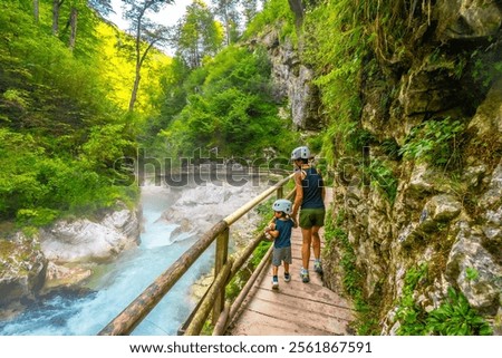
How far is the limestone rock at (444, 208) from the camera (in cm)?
179.5
